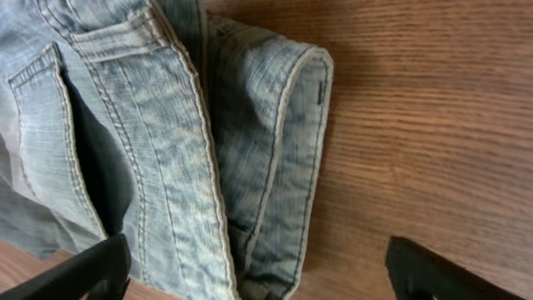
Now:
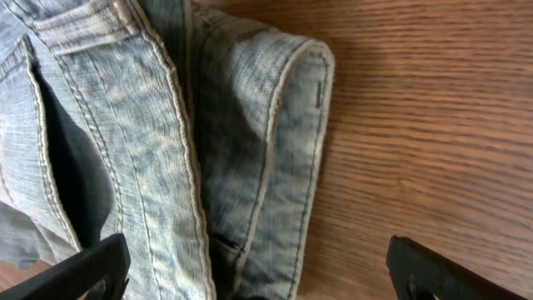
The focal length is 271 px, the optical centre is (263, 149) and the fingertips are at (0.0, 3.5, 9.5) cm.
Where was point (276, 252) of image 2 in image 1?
[283, 234]
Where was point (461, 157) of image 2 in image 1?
[443, 145]
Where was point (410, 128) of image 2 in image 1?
[399, 121]
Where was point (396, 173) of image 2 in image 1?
[388, 160]
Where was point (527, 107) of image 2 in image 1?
[496, 101]
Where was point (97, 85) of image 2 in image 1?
[124, 88]
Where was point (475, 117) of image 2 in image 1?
[454, 110]
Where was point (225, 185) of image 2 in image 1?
[237, 174]
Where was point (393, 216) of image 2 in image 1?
[386, 198]
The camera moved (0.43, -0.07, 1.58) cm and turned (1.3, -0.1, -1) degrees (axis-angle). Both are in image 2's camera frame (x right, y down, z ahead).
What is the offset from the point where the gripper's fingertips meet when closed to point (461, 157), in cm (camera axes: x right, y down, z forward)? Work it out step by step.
In image 1: (443, 145)
Lens distortion: small
Without the rotation = (443, 145) rotated by (-1.3, 0.1, 1) degrees = (444, 154)
Parallax in x = 444 - 461 = -17 px
Pixels from centre = 444 - 263 = 181 px
Depth = (focal length * move right - pixels from centre * move ahead) / parallax = (271 * 0.43 - 181 * 1.58) / (-17) = (116.53 - 285.98) / (-17) = -169.45 / (-17) = 10.0 cm
Right of the camera = (x - centre x) * depth / focal length = (461 - 263) * 10.0 / 271 = 7.3 cm
Down from the camera = (y - centre y) * depth / focal length = (157 - 149) * 10.0 / 271 = 0.3 cm
From the fingertips = (right, down, depth) - fingertips = (7.3, 0.3, 10.0) - (0.0, 3.5, 9.5) = (7.3, -3.2, 0.5) cm
Would closing now pinch that exact spot? no
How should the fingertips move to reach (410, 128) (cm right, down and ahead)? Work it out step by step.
In image 1: (399, 121)
Lens distortion: small
Without the rotation = (399, 121) rotated by (-1.3, 0.1, 1) degrees = (400, 130)
Parallax in x = 400 - 410 = -10 px
Pixels from centre = 400 - 263 = 137 px
Depth = (focal length * move right - pixels from centre * move ahead) / parallax = (271 * 0.43 - 137 * 1.58) / (-10) = (116.53 - 216.46) / (-10) = -99.93 / (-10) = 10.0 cm
Right of the camera = (x - centre x) * depth / focal length = (410 - 263) * 10.0 / 271 = 5.4 cm
Down from the camera = (y - centre y) * depth / focal length = (128 - 149) * 10.0 / 271 = -0.8 cm
From the fingertips = (right, down, depth) - fingertips = (5.4, -0.8, 10.0) - (0.0, 3.5, 9.5) = (5.4, -4.3, 0.5) cm
Would closing now pinch that exact spot? no
